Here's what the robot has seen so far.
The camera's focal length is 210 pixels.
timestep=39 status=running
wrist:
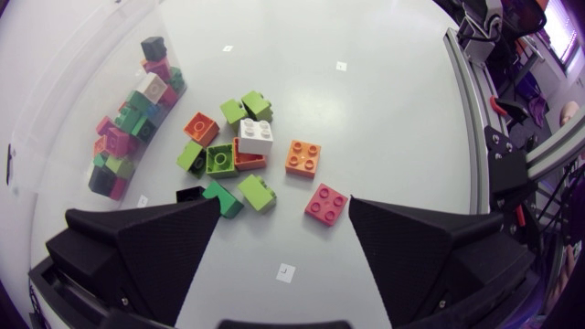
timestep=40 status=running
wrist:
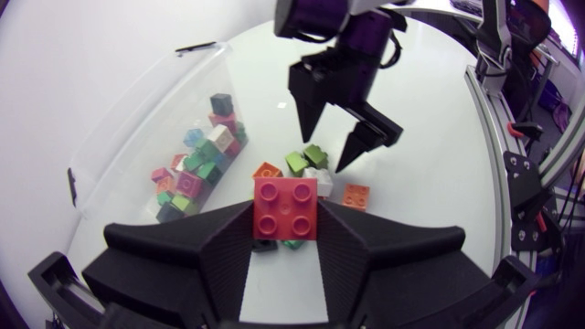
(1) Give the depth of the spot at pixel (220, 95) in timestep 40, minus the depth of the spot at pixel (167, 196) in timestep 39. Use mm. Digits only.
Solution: 53
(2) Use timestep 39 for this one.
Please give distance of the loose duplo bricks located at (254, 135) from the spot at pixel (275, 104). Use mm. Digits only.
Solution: 82
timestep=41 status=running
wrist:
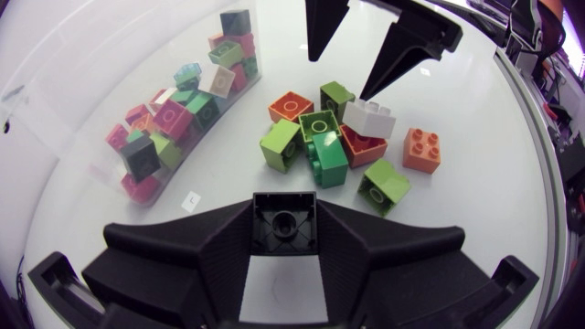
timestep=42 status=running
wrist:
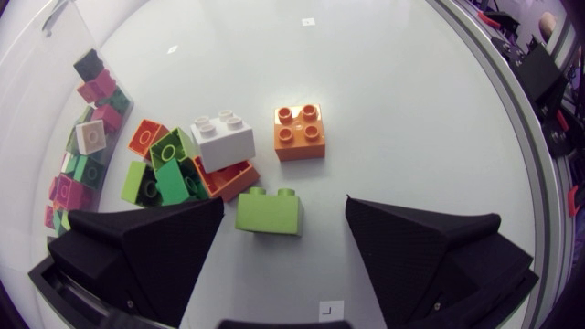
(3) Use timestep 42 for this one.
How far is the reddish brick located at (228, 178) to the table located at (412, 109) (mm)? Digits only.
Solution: 151
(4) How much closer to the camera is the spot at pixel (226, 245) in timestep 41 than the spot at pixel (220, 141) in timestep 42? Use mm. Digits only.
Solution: 45
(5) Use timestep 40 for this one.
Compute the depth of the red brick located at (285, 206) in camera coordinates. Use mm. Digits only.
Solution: 102
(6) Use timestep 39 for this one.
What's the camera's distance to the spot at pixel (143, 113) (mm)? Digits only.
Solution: 224
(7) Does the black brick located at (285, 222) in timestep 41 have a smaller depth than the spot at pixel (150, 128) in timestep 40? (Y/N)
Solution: Y
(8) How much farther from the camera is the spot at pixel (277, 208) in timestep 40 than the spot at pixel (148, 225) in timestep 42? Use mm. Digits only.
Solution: 53
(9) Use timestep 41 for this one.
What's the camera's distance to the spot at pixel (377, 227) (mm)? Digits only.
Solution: 61
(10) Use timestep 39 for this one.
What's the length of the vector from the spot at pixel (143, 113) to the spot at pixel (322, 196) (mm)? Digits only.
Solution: 241
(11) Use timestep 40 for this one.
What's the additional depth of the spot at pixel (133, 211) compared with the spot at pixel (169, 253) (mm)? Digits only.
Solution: 148
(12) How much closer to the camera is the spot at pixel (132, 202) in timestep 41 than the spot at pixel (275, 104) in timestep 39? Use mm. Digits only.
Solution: 84
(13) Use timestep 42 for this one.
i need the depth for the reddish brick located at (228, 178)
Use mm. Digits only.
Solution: 126
